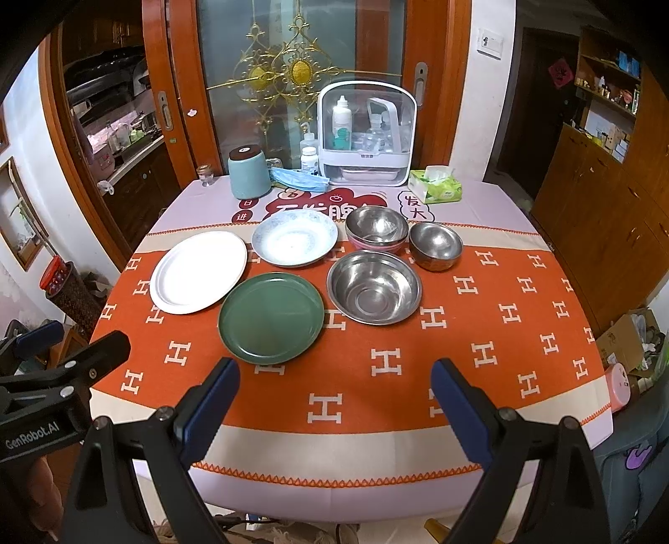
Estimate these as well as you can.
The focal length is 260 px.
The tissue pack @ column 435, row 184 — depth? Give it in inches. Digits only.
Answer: 23.9
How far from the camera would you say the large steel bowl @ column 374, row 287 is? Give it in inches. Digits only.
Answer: 17.8
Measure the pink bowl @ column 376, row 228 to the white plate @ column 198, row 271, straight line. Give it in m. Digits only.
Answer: 0.380
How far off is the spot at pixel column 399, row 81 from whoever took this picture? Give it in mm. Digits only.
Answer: 565
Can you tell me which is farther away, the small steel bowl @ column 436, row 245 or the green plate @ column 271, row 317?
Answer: small steel bowl
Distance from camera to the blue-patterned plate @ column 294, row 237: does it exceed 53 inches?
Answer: no
